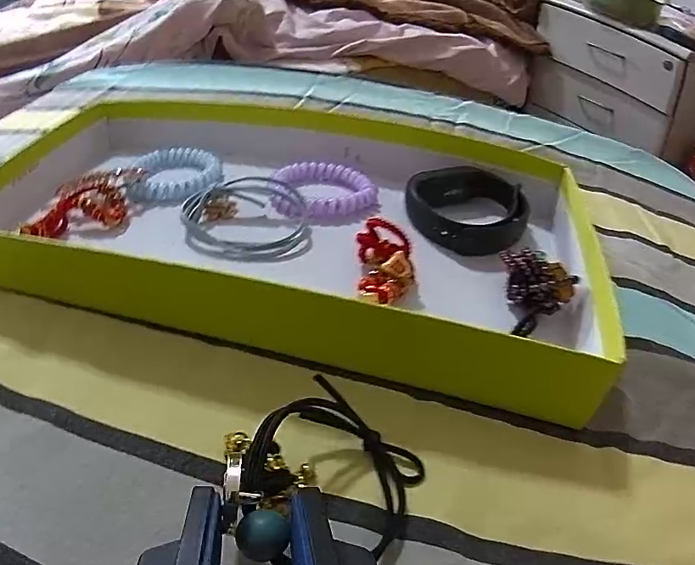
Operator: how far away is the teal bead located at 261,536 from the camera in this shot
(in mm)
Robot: Around 108mm.
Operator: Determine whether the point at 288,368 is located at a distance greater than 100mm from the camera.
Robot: Yes.
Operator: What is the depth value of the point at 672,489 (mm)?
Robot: Around 150mm.
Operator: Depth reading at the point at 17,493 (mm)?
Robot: Around 124mm.
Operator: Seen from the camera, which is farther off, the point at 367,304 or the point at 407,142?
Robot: The point at 407,142.
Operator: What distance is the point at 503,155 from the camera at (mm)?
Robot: Around 269mm.
